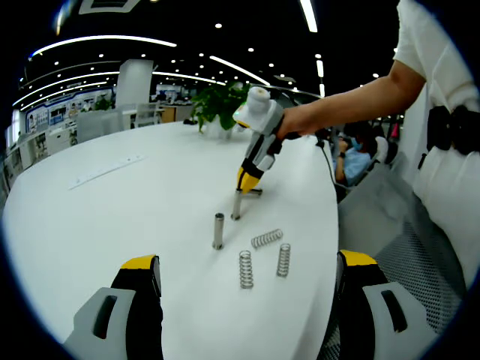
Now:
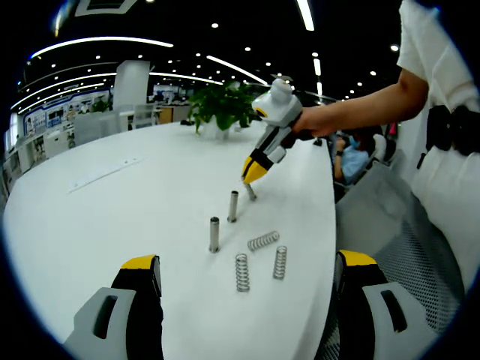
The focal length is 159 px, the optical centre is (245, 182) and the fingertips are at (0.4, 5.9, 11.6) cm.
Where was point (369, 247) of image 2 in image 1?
[370, 247]
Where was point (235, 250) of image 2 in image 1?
[238, 247]
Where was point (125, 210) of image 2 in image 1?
[127, 206]
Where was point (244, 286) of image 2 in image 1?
[247, 282]
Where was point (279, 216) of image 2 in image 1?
[282, 214]
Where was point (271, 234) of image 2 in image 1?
[275, 232]
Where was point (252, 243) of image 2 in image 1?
[256, 240]
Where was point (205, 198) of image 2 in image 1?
[206, 197]
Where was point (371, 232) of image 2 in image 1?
[373, 232]
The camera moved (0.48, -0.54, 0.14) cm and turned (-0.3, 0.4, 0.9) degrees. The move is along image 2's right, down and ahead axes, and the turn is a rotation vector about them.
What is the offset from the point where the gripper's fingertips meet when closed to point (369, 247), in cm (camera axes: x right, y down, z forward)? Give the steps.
In image 1: (370, 247)
Lens distortion: too large to triangulate
Estimated depth ≈ 20.2 cm
Right of the camera ≈ 22.0 cm
Down from the camera ≈ 11.4 cm
From the fingertips = (right, down, depth) - fingertips = (22.0, 11.4, 20.2) - (0.4, 5.9, 11.6) = (21.6, 5.5, 8.6) cm
Between the fingers? no
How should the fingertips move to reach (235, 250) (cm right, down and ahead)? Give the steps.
In image 1: (238, 247)
Lens distortion: small
Without the rotation = (238, 247) rotated by (0.3, -0.4, -0.9) degrees = (238, 246)
Disparity in y = 246 - 250 = -4 px, too small to triangulate
Estimated depth ≈ 22.3 cm
Right of the camera ≈ -1.6 cm
Down from the camera ≈ 10.1 cm
From the fingertips = (right, down, depth) - fingertips = (-1.6, 10.1, 22.3) - (0.4, 5.9, 11.6) = (-2.0, 4.2, 10.7) cm
Between the fingers? no
